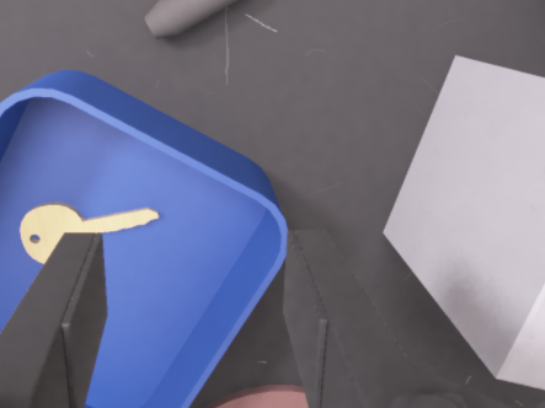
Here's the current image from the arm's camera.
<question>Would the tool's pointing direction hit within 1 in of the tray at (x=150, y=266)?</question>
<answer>no</answer>
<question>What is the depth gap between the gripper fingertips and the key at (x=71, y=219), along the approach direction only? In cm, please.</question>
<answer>Ignoring sideways offset, the key at (x=71, y=219) is ahead of the fingertips along the tool axis by 10.5 cm.</answer>
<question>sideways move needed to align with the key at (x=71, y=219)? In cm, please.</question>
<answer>Measured left/right from the fingertips, the key at (x=71, y=219) sits 4.6 cm to the left.</answer>
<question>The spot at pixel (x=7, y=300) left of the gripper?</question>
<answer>yes</answer>
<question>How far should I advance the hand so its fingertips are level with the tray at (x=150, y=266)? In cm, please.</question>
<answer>The along-axis distance from the fingertips to the tray at (x=150, y=266) works out to 10.8 cm.</answer>
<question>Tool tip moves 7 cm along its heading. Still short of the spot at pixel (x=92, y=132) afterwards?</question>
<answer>yes</answer>
